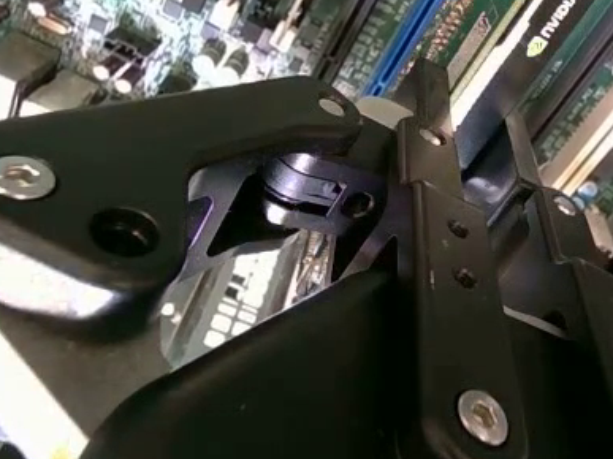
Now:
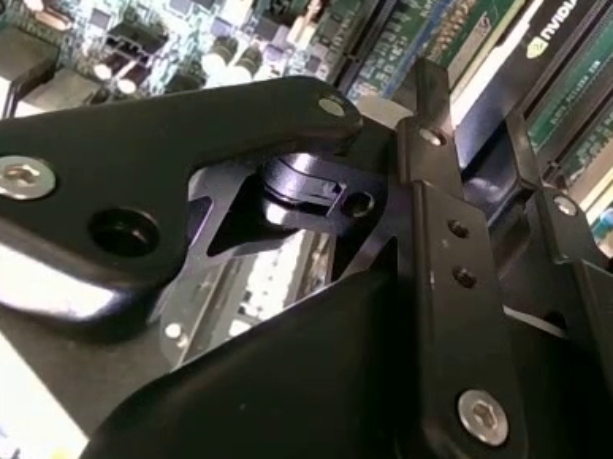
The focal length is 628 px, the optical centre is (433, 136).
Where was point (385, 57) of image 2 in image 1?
[363, 59]
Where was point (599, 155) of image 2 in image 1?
[563, 149]
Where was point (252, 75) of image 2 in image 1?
[240, 75]
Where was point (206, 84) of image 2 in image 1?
[198, 84]
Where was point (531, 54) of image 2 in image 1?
moved
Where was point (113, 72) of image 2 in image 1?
[110, 72]
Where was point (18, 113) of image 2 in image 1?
[22, 112]
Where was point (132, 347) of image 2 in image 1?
on the gripper
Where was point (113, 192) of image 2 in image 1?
on the gripper
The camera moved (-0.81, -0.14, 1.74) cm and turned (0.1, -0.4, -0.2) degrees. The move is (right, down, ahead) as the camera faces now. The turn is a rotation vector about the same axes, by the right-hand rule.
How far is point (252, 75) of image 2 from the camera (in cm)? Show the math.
Match in image 1: (240, 75)
Lens distortion: small
Without the rotation = (240, 75) rotated by (-0.1, 0.4, 0.2) degrees = (245, 76)
Shift in x = 245 - 252 = -7 px, too small to triangulate
Depth by eye ≈ 20.9 cm
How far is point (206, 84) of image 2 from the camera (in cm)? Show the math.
Match in image 1: (198, 84)
Lens distortion: small
Without the rotation = (198, 84) rotated by (-0.1, 0.4, 0.2) degrees = (203, 84)
Shift in x = 203 - 206 = -3 px, too small to triangulate
Depth by eye ≈ 21.7 cm
